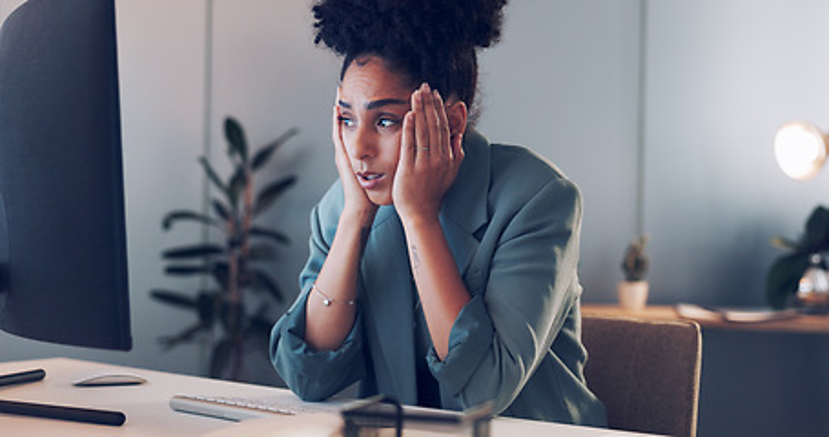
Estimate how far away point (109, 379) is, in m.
1.321
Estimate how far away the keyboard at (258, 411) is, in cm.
110.4
